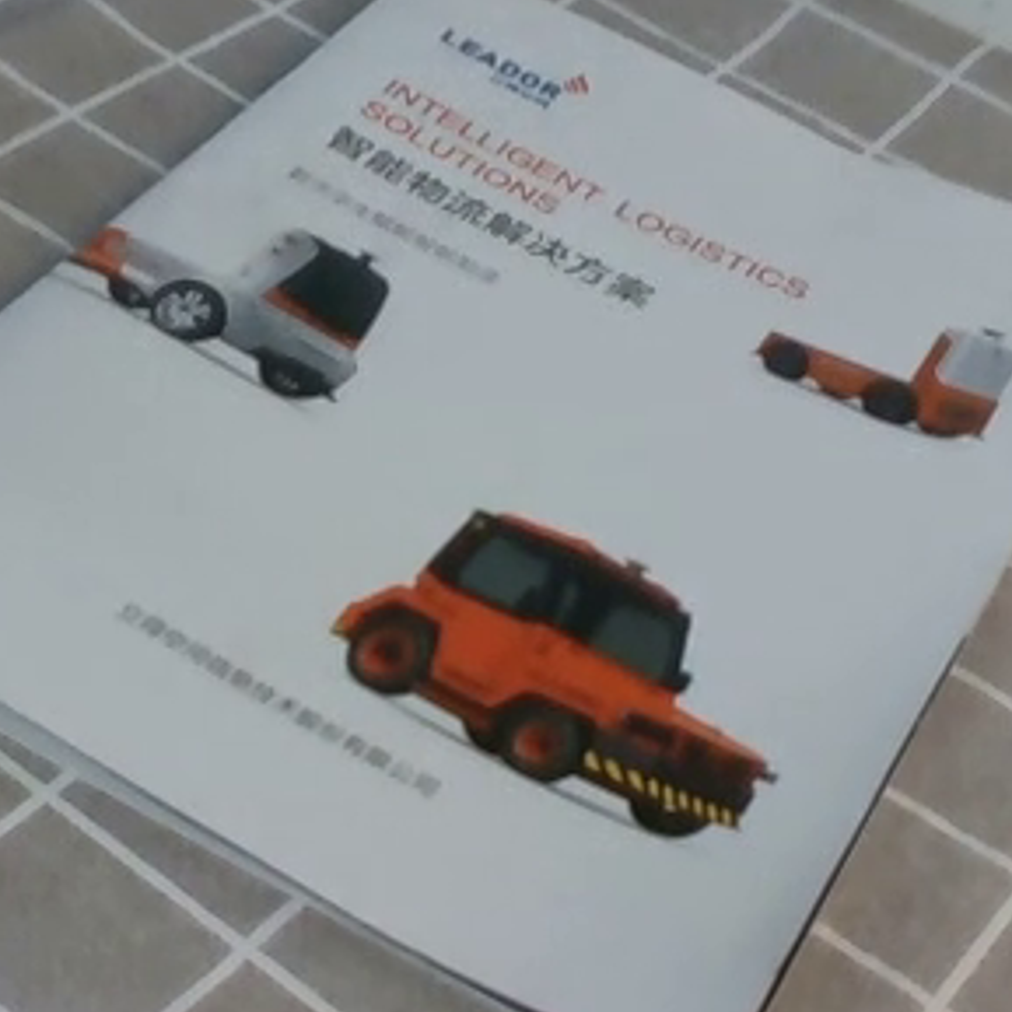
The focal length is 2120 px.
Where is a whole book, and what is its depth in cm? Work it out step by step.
Location: (477, 491)
Edge pixels: (103, 231), (940, 684)
Apparent size = √((940 - 103)² + (684 - 231)²) = 952 px
Actual size ≈ 21.3 cm
Distance = focal length × actual size / apparent size = 2120 × 21.3 / 952 = 47.4 cm
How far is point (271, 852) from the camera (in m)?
0.384
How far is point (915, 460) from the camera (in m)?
0.483
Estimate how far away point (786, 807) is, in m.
0.408
